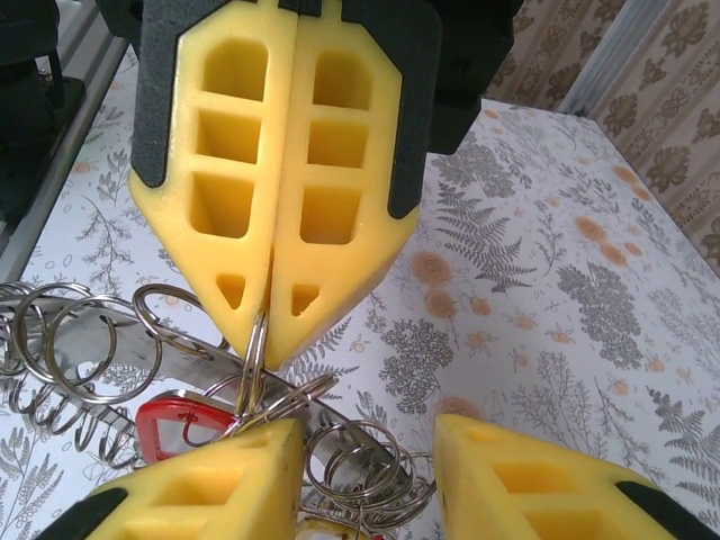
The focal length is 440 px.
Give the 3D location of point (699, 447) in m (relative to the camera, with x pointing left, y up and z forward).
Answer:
(-0.277, -0.146, 0.358)

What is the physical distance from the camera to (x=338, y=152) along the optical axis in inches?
3.27

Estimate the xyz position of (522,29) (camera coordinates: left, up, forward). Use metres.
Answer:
(-0.253, 0.381, 0.690)

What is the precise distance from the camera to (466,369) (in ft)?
1.147

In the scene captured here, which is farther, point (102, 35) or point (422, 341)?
point (102, 35)

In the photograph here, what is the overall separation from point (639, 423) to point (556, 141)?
0.435m

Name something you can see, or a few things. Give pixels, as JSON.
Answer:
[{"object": "thin silver metal ring", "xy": [257, 349]}]

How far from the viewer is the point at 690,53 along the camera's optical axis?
2.028 ft

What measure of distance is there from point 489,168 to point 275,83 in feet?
1.695

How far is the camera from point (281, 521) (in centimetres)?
7.4

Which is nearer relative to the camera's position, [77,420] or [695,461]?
[77,420]

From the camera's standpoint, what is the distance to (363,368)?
1.075 ft

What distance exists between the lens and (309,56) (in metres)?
0.077

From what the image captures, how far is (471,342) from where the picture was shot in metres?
0.369

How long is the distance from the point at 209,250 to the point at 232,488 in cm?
3.9

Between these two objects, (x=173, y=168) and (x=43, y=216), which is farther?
(x=43, y=216)

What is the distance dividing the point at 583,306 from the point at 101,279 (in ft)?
1.395

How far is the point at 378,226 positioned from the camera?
0.260ft
